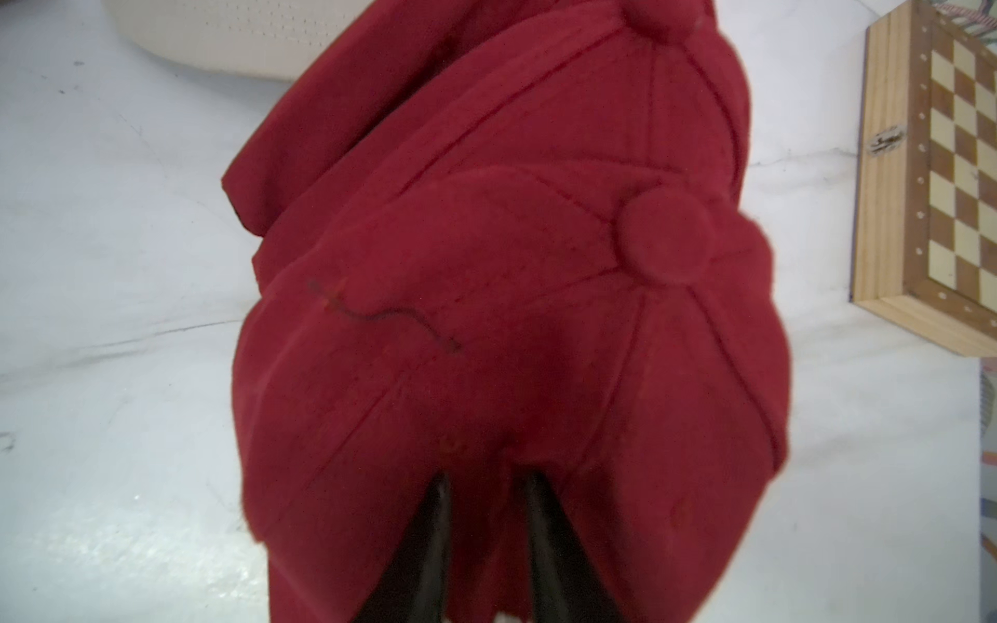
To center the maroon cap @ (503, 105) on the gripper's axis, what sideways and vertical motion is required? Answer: 0.003 m to the right and 0.089 m up
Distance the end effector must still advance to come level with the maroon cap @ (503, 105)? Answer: 0.033 m
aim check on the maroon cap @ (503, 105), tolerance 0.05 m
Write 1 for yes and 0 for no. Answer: 0
